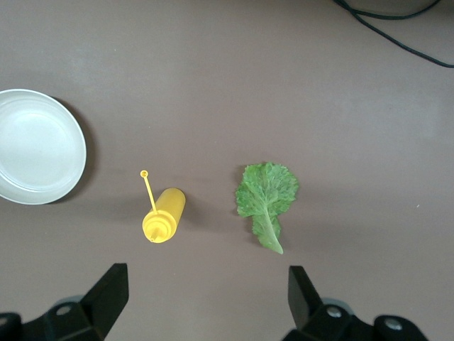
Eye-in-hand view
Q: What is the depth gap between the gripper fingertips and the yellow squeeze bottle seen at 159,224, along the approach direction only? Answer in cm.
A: 21 cm
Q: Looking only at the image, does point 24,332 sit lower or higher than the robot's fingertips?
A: lower
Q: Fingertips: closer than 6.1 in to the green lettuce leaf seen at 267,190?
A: no
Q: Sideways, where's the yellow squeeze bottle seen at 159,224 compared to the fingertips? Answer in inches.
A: left by 3 in
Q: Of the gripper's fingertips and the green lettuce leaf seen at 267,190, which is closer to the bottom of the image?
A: the gripper's fingertips
